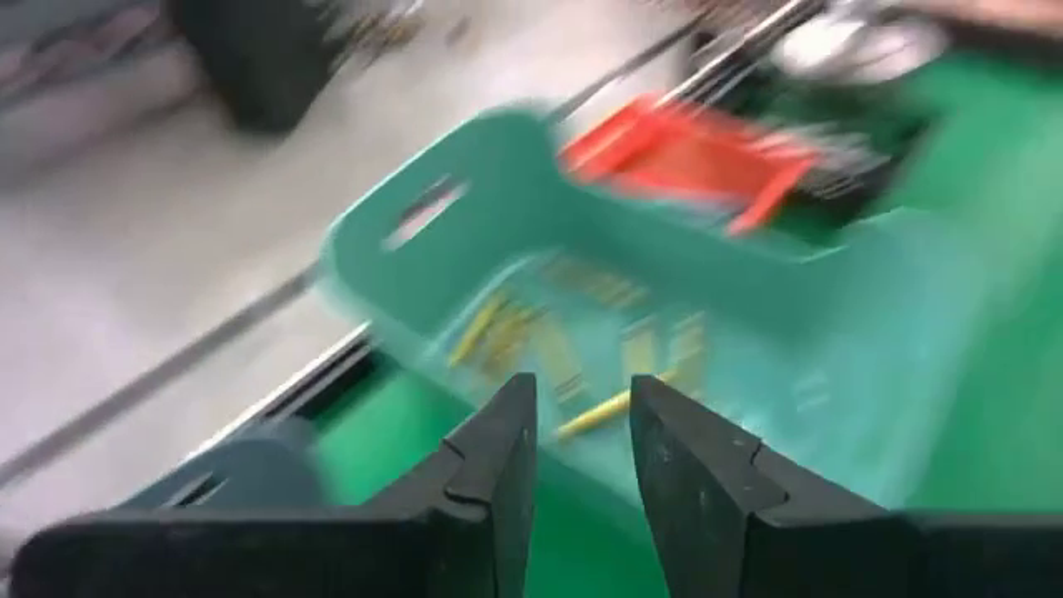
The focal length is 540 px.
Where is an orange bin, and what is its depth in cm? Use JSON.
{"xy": [681, 150], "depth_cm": 44.4}
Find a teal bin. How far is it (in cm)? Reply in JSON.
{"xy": [839, 323], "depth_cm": 29.4}
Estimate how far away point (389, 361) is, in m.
0.372
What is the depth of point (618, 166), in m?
0.460
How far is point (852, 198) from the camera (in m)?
0.388
